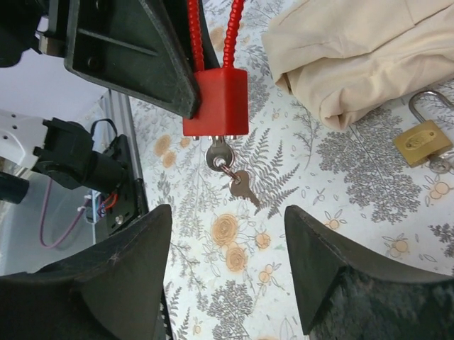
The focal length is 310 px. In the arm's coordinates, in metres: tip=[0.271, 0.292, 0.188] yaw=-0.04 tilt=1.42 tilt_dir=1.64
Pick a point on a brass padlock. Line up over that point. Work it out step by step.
Brass padlock: at (422, 142)
Where the gripper would land: (345, 271)
Offset right in the picture ~ 0.091 m
Offset up in the picture ~ 0.098 m
Picture right, in the arm's axes = (cos(yaw), sin(yaw)) = (cos(-0.04), sin(-0.04)) = (0.999, -0.040)
Picture up, in the arm's axes = (-sin(yaw), cos(yaw)) = (0.040, 0.999)
Move = offset right * picture right + offset up * picture up = 0.091 * (0.999, -0.040) + 0.098 * (0.040, 0.999) = (0.095, 0.094) m
Target = tip + move = (0.271, 0.292) + (0.095, 0.094) = (0.366, 0.386) m
Distance to move = sqrt(0.095**2 + 0.094**2) = 0.134 m
Lined up before moving (within 0.02 m)? 0.134 >= 0.02, so no
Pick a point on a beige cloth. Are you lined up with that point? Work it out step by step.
Beige cloth: at (359, 51)
Where the gripper would land: (345, 271)
Offset right in the picture ~ 0.067 m
Offset up in the picture ~ 0.201 m
Picture right, in the arm's axes = (cos(yaw), sin(yaw)) = (cos(-0.04), sin(-0.04)) = (0.999, -0.040)
Picture up, in the arm's axes = (-sin(yaw), cos(yaw)) = (0.040, 0.999)
Move = offset right * picture right + offset up * picture up = 0.067 * (0.999, -0.040) + 0.201 * (0.040, 0.999) = (0.075, 0.198) m
Target = tip + move = (0.271, 0.292) + (0.075, 0.198) = (0.346, 0.490) m
Distance to move = sqrt(0.075**2 + 0.198**2) = 0.212 m
Lined up (within 0.02 m)? 0.212 >= 0.02, so no
